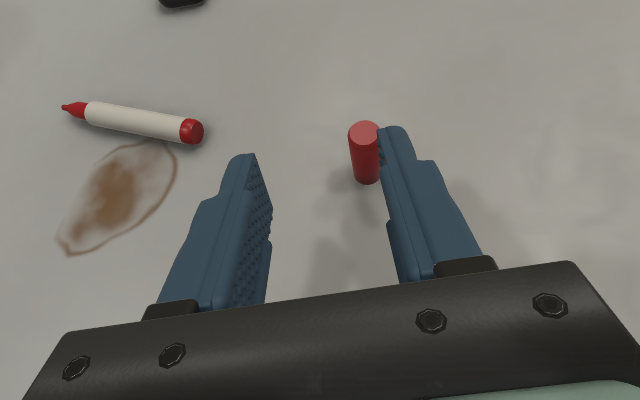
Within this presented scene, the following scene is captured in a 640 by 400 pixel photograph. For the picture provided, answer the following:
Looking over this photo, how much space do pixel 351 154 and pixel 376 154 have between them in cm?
1.4

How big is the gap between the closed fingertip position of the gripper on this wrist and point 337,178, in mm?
90

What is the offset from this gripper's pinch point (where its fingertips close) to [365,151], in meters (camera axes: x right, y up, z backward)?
(0.023, 0.014, -0.047)

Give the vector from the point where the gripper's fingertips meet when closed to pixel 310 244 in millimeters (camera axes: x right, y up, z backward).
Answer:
(-6, -38, -75)

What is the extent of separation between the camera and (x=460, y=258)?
8.0cm

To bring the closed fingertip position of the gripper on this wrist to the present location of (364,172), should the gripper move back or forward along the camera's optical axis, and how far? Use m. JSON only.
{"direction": "forward", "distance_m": 0.069}

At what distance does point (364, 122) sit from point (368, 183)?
0.153 feet

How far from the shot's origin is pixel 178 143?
0.895 feet

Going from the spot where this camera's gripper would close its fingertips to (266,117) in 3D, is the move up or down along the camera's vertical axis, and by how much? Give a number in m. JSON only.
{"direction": "up", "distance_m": 0.047}

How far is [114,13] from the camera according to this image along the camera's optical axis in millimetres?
340

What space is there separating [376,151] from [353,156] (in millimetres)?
14

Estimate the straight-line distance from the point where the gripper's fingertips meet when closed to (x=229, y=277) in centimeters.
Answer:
7.0

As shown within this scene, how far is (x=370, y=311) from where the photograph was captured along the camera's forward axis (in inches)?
2.49

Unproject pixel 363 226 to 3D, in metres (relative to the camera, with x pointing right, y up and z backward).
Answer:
(0.026, -0.016, -0.228)

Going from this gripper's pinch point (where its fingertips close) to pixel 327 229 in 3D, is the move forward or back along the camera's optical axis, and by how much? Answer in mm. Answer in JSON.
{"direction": "forward", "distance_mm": 77}

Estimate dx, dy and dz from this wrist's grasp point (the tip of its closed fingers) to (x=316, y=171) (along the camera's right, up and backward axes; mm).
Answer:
(-3, 7, -94)

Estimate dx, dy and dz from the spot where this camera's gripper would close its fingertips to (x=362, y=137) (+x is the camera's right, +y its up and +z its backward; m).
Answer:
(0.022, 0.021, -0.045)

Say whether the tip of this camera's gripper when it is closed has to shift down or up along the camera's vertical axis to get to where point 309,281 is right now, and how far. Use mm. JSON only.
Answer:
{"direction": "down", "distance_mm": 59}

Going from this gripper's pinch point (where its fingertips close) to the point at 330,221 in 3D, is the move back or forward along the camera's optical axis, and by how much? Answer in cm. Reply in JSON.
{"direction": "forward", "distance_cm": 7.9}

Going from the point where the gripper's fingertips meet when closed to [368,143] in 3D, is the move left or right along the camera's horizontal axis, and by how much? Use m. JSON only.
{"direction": "right", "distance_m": 0.025}
